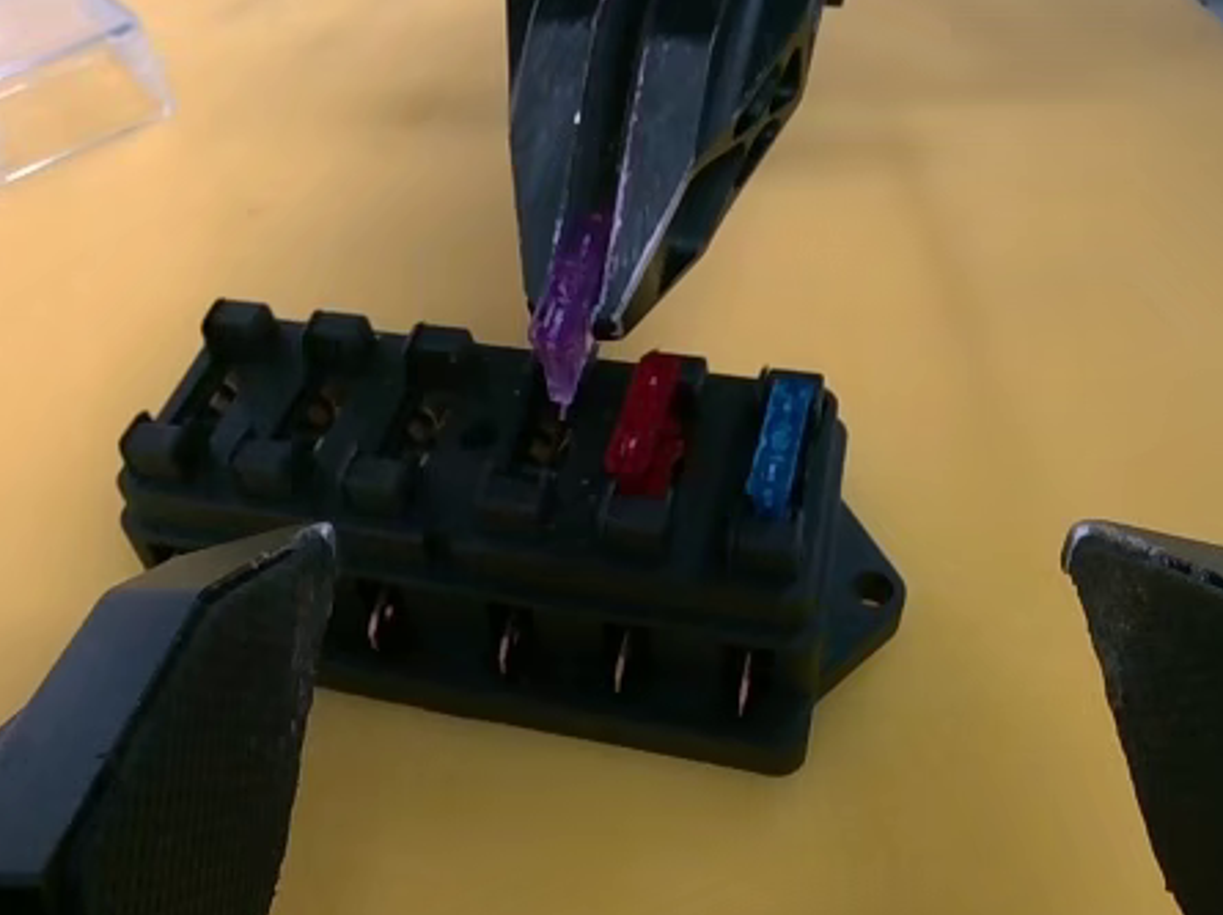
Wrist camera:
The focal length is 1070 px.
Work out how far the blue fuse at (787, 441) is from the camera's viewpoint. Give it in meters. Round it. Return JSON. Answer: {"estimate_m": 0.13}
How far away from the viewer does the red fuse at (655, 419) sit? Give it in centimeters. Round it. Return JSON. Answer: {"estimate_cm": 13}
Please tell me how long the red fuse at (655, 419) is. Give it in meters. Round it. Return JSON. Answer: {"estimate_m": 0.02}
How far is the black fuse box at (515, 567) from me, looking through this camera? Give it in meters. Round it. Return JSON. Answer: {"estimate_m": 0.13}
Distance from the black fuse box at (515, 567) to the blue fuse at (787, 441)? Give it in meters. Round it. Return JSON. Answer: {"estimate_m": 0.04}
